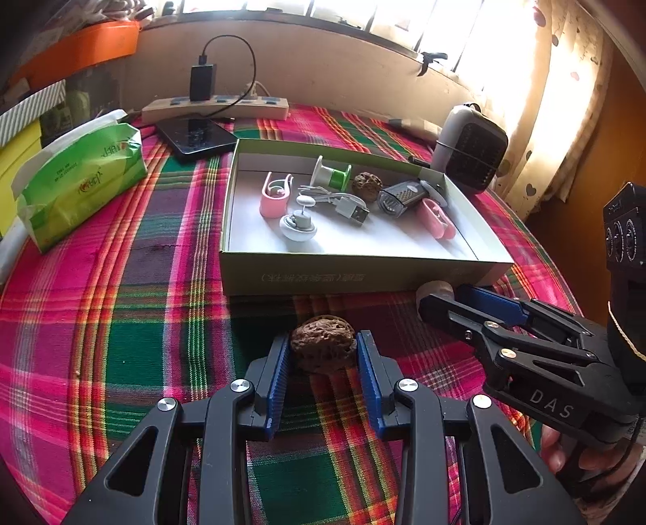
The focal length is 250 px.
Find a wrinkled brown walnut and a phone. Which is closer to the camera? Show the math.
Wrinkled brown walnut: pixel (324, 345), depth ≈ 10.7 cm
Phone: pixel (194, 139), depth ≈ 23.3 cm
Comparison: 10.7 < 23.3
Answer: wrinkled brown walnut
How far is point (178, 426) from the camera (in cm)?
5.7
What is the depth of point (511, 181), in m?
0.685
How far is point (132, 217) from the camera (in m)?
0.153
